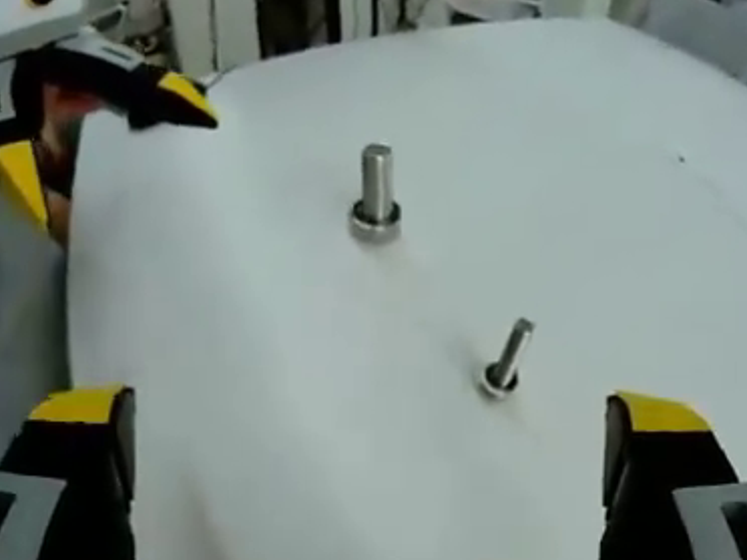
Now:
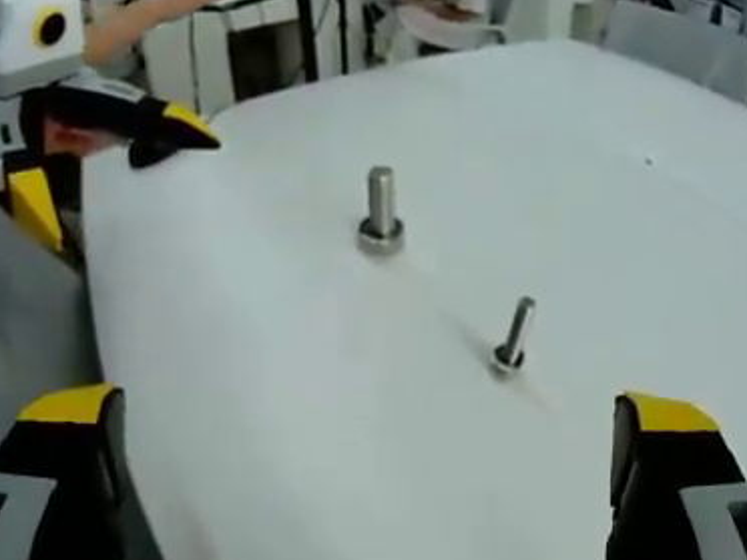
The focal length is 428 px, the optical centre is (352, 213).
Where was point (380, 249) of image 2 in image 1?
[374, 237]
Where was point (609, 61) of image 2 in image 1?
[646, 46]
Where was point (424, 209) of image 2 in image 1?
[424, 191]
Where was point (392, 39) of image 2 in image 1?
[424, 5]
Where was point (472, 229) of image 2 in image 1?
[480, 221]
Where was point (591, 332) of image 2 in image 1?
[597, 354]
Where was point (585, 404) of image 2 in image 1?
[577, 432]
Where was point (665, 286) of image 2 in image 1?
[686, 306]
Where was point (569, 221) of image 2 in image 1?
[589, 221]
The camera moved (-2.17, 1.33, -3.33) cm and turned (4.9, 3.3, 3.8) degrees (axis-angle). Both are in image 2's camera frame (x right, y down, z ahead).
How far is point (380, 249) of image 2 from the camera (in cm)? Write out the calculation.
Match in image 1: (374, 237)
Lens distortion: small
Corrected for the turn = (374, 237) rotated by (-4.9, -3.3, -3.8) degrees = (352, 273)
Shift in x = 352 − 380 = -28 px
Pixels from centre = 352 − 352 = 0 px
Depth = (focal length × move right − pixels from centre × move ahead) ÷ shift = (428 × (-2.17) − 0 × (-3.33)) ÷ (-28) = (-928.76 − 0) ÷ (-28) = -928.76 ÷ (-28) = 33.2 cm
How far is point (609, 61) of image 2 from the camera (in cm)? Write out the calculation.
Match in image 1: (646, 46)
Lens distortion: too large to triangulate
Depth ≈ 83.3 cm
